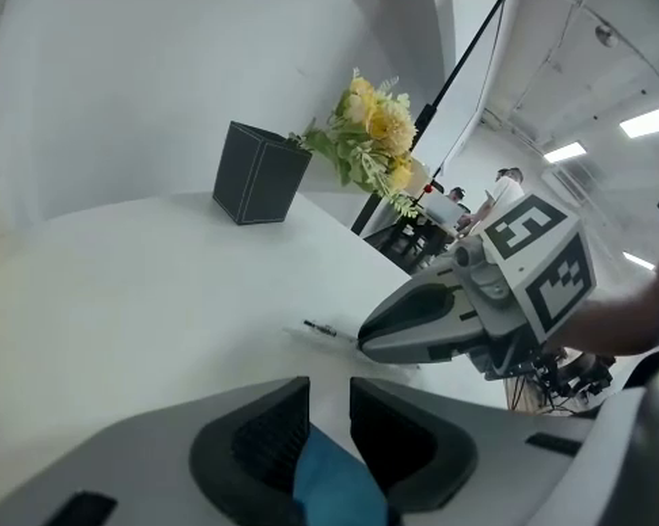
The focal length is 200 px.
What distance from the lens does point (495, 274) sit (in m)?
0.129

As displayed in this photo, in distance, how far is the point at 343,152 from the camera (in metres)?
0.235

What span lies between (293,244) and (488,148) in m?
5.316

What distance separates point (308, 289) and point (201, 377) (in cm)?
14.6

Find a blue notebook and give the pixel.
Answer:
(339,515)

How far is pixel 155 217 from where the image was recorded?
0.206 meters

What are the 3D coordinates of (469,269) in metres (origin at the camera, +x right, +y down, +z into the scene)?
(0.117, 0.003, 0.152)

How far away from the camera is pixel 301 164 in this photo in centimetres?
27.6

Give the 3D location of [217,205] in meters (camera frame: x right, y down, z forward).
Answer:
(-0.169, -0.090, 0.285)

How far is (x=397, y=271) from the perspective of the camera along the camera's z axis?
406mm

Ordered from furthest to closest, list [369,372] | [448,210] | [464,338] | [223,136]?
[448,210]
[223,136]
[369,372]
[464,338]

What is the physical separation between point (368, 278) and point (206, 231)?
0.242 meters

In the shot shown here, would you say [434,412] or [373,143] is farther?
[373,143]

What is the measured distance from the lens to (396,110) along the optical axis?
22.6 cm

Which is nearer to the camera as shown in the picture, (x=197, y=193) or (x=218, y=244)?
(x=218, y=244)

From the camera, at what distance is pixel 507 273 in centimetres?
10.4

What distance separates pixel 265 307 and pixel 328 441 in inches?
5.05

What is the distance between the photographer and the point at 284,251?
274mm
